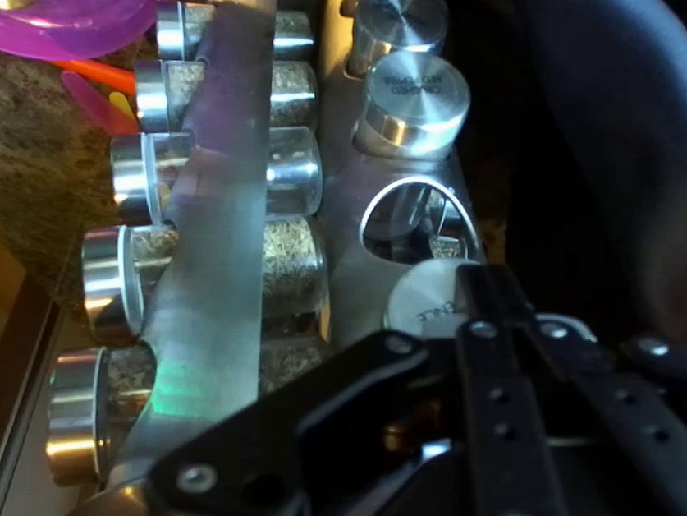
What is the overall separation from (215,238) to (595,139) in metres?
0.170

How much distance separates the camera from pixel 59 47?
1.322 ft

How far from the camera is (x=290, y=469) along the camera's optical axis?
0.298ft

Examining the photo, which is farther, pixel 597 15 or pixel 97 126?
pixel 97 126

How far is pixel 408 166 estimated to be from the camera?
0.228 m

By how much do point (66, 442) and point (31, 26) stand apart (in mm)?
324

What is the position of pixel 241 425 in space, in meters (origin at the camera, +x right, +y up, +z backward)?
(-0.016, -0.027, -0.098)

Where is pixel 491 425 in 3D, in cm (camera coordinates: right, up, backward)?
(2.2, -2.5, -9.1)

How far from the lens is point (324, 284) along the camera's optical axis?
22.4cm

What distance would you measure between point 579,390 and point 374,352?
1.50 inches

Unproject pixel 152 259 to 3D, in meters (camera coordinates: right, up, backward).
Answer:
(-0.069, 0.000, -0.223)

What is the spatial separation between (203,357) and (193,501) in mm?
109

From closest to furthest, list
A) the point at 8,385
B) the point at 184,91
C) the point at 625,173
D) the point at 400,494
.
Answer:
the point at 400,494 → the point at 625,173 → the point at 184,91 → the point at 8,385

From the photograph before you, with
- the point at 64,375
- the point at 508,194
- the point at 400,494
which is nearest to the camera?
the point at 400,494

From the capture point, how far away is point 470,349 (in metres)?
0.119

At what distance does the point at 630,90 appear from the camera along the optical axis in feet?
0.782

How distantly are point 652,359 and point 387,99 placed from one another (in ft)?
0.470

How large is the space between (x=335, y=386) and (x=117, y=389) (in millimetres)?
107

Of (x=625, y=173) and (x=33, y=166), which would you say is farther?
(x=33, y=166)

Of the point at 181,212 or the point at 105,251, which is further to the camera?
the point at 181,212

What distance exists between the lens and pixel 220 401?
0.180m

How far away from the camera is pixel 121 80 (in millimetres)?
437

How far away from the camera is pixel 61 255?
58.6 centimetres
